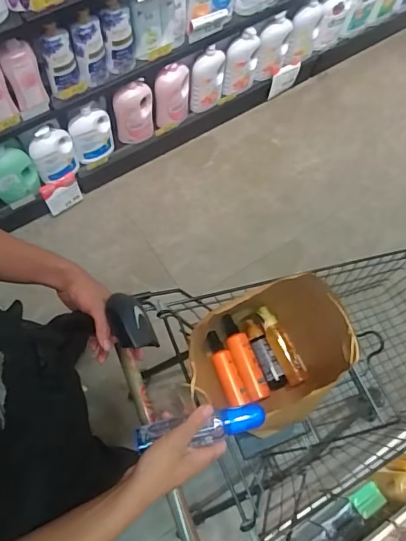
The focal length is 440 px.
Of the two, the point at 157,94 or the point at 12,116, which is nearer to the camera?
the point at 12,116

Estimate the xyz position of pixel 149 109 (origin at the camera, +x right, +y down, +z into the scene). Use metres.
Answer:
(-0.215, -0.630, 1.692)

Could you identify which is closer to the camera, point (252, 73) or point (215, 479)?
point (215, 479)

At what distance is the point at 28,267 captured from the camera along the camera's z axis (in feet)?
2.034

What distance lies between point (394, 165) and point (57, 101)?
147.8 cm

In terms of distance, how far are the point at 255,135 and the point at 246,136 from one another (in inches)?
1.60

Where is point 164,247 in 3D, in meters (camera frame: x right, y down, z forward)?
(-0.170, -0.102, 1.819)

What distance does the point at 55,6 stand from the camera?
1.167m

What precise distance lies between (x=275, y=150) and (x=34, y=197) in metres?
1.058

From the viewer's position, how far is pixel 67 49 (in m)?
1.321

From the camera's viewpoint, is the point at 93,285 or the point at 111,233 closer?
the point at 93,285

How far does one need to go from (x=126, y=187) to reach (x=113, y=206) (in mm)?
111

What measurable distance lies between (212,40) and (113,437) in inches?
56.95

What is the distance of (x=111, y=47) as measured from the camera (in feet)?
4.634

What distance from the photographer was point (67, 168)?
5.451ft

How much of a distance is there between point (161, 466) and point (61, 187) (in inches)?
55.64

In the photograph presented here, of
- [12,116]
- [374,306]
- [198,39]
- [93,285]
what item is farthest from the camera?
[198,39]

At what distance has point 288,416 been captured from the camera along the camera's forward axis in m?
0.866

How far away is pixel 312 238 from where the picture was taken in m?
1.849

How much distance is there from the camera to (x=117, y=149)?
176.4 centimetres

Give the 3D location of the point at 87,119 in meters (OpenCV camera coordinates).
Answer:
(-0.430, -0.557, 1.581)

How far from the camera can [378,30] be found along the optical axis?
2.409 metres

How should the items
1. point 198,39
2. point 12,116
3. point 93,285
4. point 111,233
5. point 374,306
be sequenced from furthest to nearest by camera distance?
point 111,233
point 198,39
point 12,116
point 374,306
point 93,285
